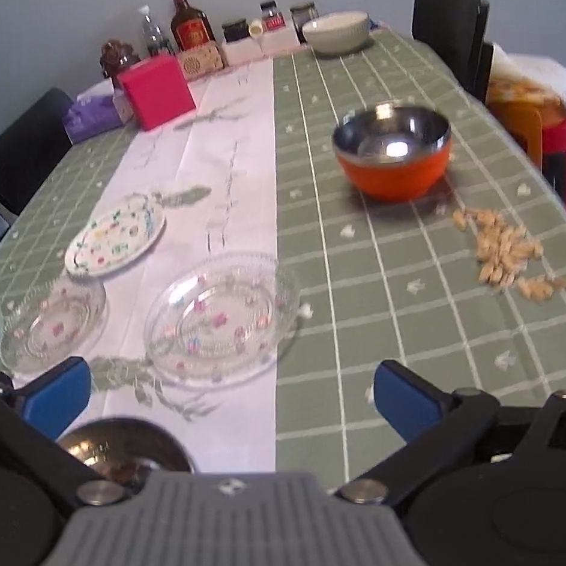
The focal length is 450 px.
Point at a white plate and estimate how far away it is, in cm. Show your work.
Location: (125, 232)
Endpoints: (67, 270), (161, 207)
Span in the image = sqrt((161 - 67)^2 + (270 - 207)^2) = 113 px
Physical span: about 15.0 cm
Depth = focal length * physical span / span in the image = 450 * 15.0 / 113 = 59.7 cm
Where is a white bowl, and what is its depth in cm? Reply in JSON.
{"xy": [342, 32], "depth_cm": 81.7}
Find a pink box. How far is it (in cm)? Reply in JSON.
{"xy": [155, 86], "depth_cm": 84.1}
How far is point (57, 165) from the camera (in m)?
0.939
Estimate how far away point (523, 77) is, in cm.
80.7
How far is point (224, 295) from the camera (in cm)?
43.3
